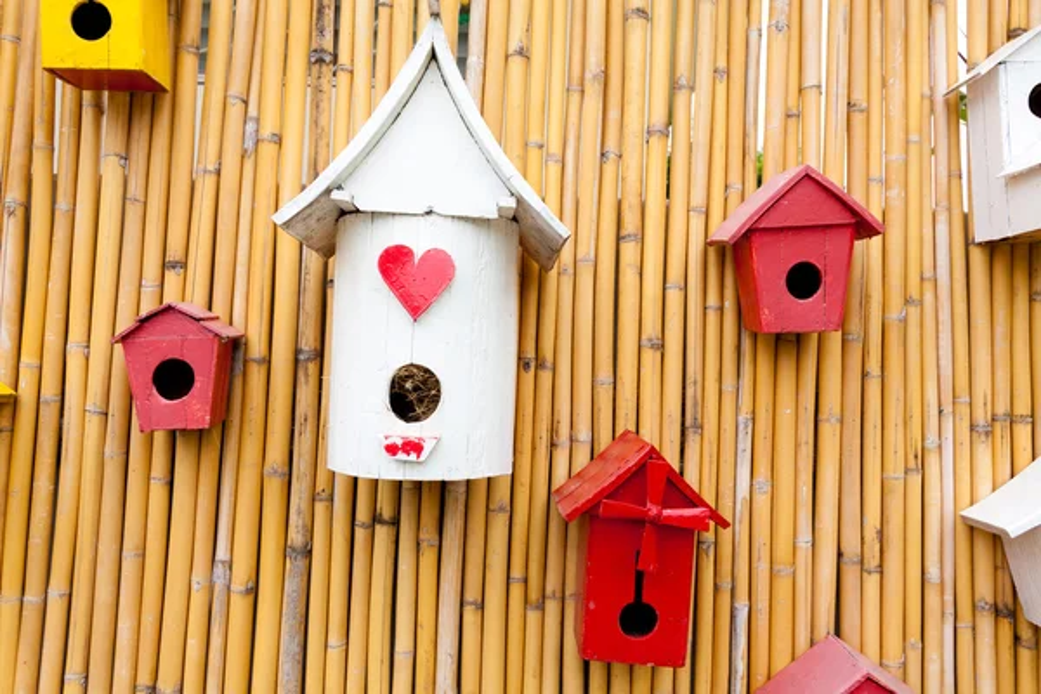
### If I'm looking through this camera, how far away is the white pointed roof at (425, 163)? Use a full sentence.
The depth of the white pointed roof at (425, 163) is 25.7 inches.

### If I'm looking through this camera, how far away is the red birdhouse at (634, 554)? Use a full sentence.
The depth of the red birdhouse at (634, 554) is 27.7 inches.

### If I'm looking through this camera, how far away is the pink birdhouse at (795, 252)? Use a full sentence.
The depth of the pink birdhouse at (795, 252) is 28.8 inches.

